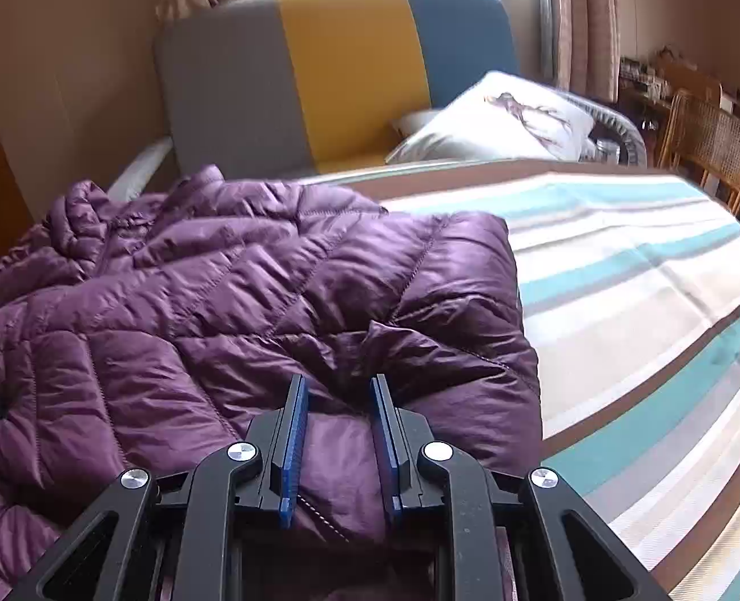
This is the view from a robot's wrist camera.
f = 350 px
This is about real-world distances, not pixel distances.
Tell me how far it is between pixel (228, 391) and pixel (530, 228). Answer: 22.6 centimetres.
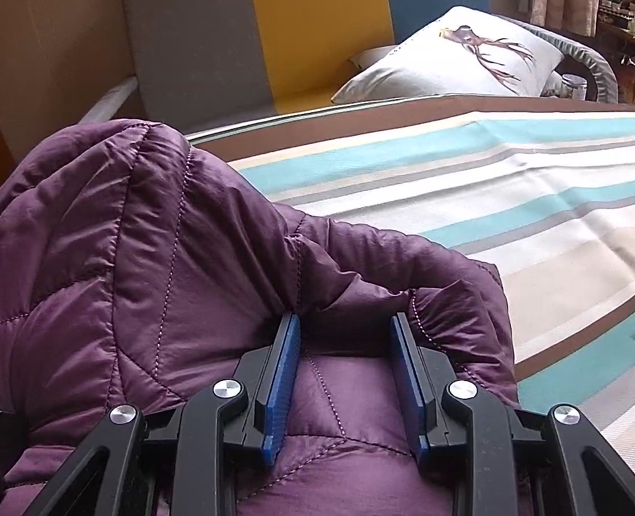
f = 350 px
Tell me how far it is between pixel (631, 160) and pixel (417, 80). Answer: 39.1 centimetres.
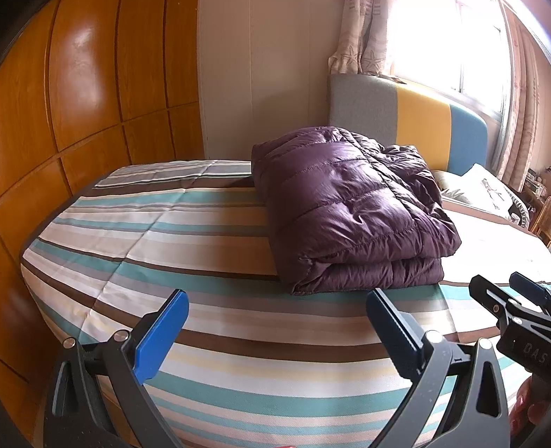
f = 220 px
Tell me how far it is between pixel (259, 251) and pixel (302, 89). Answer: 120.2 centimetres.
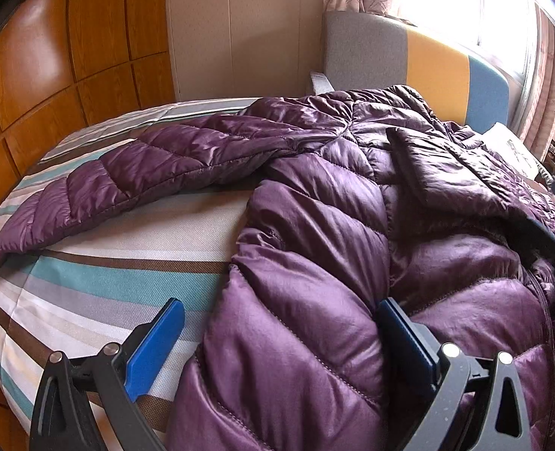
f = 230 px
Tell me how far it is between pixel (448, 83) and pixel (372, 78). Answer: 37.2 centimetres.
